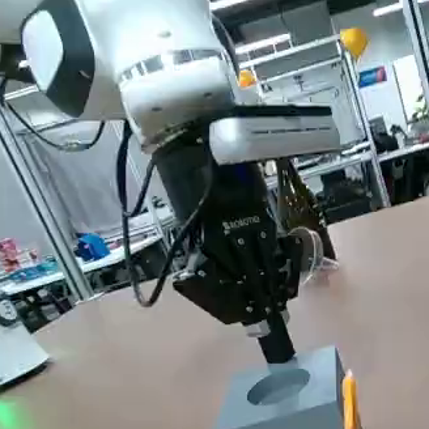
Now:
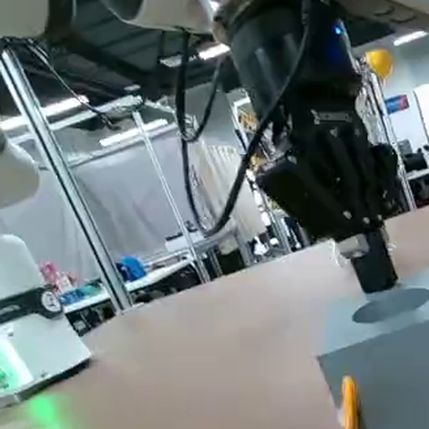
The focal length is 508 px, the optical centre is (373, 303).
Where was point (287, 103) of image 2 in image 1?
[199, 221]
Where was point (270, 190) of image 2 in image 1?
[183, 292]
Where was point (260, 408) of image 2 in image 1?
out of view
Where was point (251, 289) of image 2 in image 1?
hidden
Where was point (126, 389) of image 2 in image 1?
[78, 401]
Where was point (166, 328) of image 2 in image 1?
[122, 331]
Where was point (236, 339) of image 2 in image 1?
[181, 355]
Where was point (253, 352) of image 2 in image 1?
[193, 374]
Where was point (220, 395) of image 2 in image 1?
[158, 420]
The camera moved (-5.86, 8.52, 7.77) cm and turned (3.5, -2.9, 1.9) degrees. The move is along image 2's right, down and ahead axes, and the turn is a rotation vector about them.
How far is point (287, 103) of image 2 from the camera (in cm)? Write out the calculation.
Match in image 1: (199, 221)
Lens distortion: small
With the camera's turn undone = (199, 221) rotated by (-3.5, 2.9, -1.9) degrees = (226, 259)
Disparity in y = 259 - 103 = 156 px
Pixels from centre = 259 - 303 = -44 px
Depth = (focal length · move down - pixels from centre · move ahead) / disparity = (508 · 8.52 - (-44) · 7.77) / 156 = (4328.16 - (-341.88)) / 156 = 4670.04 / 156 = 29.9 cm
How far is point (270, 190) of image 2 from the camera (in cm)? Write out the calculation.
Match in image 1: (183, 292)
Lens distortion: small
With the camera's turn undone = (183, 292) rotated by (-3.5, 2.9, -1.9) degrees = (212, 329)
Disparity in y = 329 - 190 = 139 px
Pixels from centre = 329 - 303 = 26 px
Depth = (focal length · move down - pixels from centre · move ahead) / disparity = (508 · 8.52 - 26 · 7.77) / 139 = (4328.16 - 202.02) / 139 = 4126.14 / 139 = 29.7 cm
